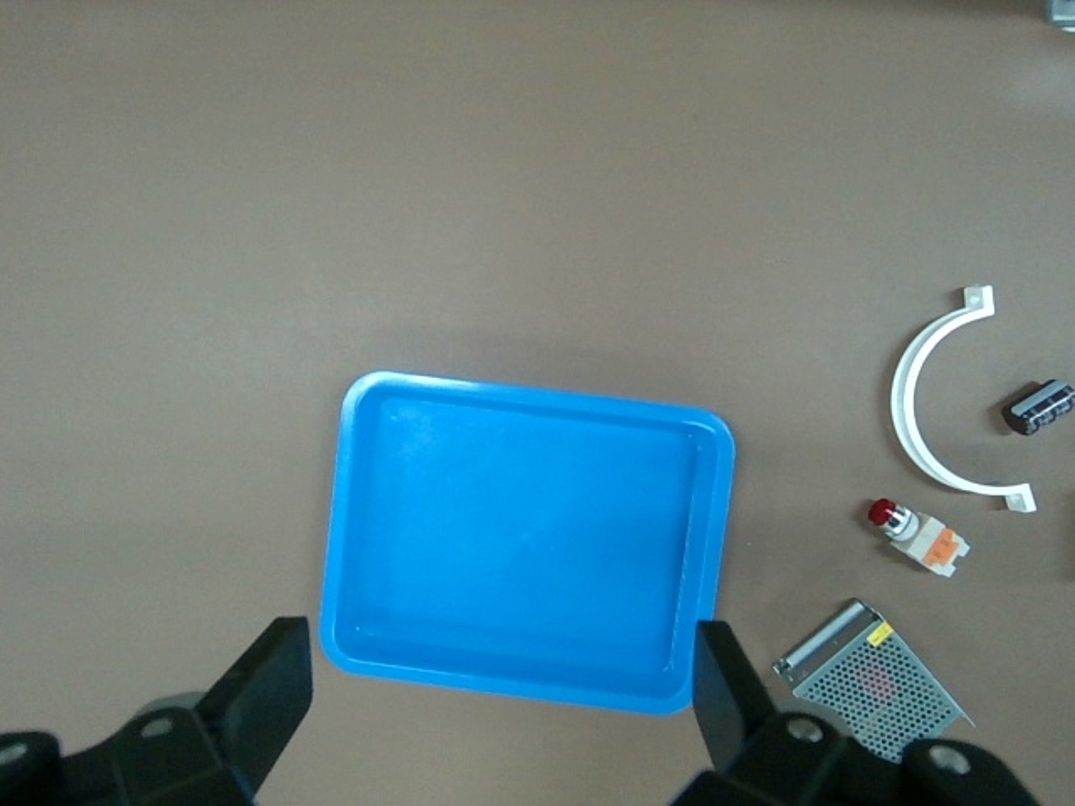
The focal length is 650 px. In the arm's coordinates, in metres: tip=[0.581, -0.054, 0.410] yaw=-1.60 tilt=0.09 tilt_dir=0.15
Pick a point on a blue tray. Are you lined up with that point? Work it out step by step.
Blue tray: pixel (528, 536)
Where the gripper would land: (540, 481)
Offset right in the picture ≈ -0.012 m
Offset up in the picture ≈ -0.049 m
Picture right, in the arm's axes = (cos(yaw), sin(yaw)) = (cos(-1.60), sin(-1.60)) = (-0.029, -1.000)
Picture up, in the arm's axes = (-sin(yaw), cos(yaw)) = (1.000, -0.029)
Move = offset right × picture right + offset up × picture up = -0.012 × (-0.029, -1.000) + (-0.049) × (1.000, -0.029) = (-0.049, 0.013) m
Target = tip + move = (0.581, -0.054) + (-0.049, 0.013) = (0.532, -0.041) m
Distance to move = √((-0.049)² + 0.013²) = 0.051 m
Lined up (within 0.02 m)? 0.051 ≥ 0.02, so no
